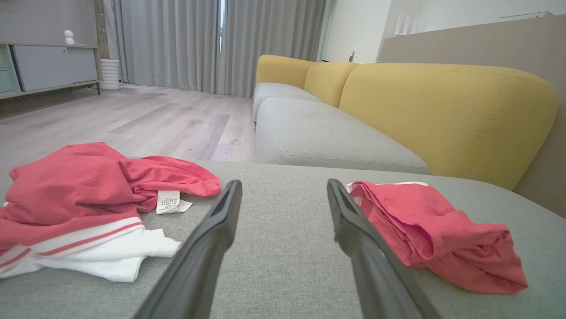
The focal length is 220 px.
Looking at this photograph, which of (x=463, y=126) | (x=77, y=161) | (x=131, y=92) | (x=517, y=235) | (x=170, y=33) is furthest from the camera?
(x=170, y=33)

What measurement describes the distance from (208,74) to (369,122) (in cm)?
290.8

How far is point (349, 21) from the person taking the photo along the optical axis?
2.26 meters

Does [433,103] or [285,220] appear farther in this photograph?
[433,103]

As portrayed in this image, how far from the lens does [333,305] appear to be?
0.601 ft

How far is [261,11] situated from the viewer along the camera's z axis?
3.02 meters

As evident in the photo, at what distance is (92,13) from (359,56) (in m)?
3.10

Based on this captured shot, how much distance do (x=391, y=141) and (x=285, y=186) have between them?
668 mm

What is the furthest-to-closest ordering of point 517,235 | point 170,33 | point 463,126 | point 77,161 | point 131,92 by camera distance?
point 170,33, point 131,92, point 463,126, point 517,235, point 77,161

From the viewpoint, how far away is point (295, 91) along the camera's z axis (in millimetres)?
2009

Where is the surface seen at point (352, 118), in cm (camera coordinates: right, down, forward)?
(36.1, -26.1, 112.1)

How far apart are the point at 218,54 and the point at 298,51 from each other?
47.46 inches

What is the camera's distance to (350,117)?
117.6 cm

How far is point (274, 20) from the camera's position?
3.09m

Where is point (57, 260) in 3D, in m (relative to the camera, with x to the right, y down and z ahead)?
(-0.186, 0.075, 0.168)

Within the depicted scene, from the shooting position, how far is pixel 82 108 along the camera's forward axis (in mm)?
1777

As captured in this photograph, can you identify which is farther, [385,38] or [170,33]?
[170,33]

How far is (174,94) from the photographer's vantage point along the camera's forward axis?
9.478 ft

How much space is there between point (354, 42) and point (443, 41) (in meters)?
1.16

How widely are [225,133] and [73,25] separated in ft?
7.35

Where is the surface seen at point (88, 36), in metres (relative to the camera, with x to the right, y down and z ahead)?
(-2.288, -1.557, 2.406)

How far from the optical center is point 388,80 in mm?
1076

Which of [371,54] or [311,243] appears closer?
[311,243]
